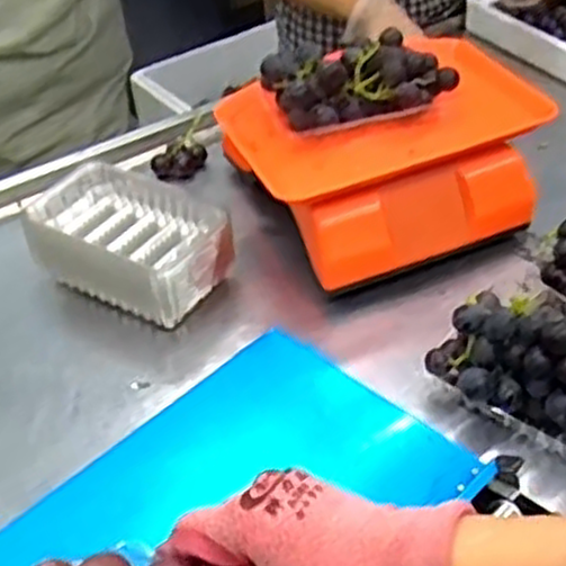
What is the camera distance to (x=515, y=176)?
87.1 cm

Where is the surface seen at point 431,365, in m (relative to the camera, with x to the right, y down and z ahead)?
(0.126, 0.070, 0.720)

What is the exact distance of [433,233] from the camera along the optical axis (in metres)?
0.852

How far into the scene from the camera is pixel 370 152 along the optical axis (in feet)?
2.747

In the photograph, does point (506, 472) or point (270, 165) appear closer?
point (506, 472)

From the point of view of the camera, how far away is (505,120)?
879 mm

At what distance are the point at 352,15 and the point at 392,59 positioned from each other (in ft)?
1.192

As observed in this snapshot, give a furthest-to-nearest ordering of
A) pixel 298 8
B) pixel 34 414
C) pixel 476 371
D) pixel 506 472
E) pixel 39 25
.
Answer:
pixel 39 25 > pixel 298 8 > pixel 34 414 > pixel 476 371 > pixel 506 472

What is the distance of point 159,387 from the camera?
765mm

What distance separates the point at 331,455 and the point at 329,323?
0.350 metres

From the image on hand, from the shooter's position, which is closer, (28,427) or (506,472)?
(506,472)

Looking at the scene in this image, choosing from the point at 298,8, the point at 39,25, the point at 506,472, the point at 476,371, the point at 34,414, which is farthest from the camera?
the point at 39,25

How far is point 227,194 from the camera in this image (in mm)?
1022

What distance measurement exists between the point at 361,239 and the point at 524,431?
0.246 metres

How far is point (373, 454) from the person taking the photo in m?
0.486

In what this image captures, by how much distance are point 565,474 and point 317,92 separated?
417 mm

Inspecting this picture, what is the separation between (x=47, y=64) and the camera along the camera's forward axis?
2.353 m

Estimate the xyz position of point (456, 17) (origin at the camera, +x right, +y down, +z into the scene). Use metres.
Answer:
(0.271, -0.415, 1.330)

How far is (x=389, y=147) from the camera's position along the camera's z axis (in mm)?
843

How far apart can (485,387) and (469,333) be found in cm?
4.8

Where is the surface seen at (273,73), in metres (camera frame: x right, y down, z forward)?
(-0.009, -0.204, 0.828)

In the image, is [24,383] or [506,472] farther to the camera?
[24,383]

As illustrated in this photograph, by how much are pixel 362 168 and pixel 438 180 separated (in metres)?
0.082
